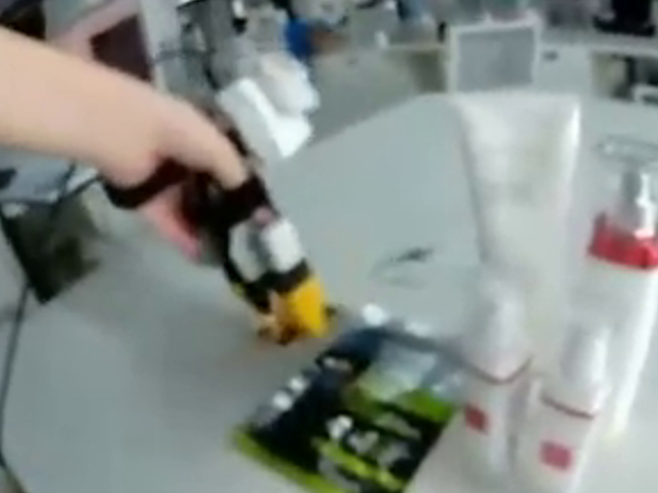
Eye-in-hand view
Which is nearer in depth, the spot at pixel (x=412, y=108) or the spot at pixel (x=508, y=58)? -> the spot at pixel (x=412, y=108)
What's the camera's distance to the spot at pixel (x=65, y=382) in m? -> 0.386m
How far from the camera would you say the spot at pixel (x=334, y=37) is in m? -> 2.966m
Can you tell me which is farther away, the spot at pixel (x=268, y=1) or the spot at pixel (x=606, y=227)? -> the spot at pixel (x=268, y=1)
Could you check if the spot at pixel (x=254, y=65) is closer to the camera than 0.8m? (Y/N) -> Y
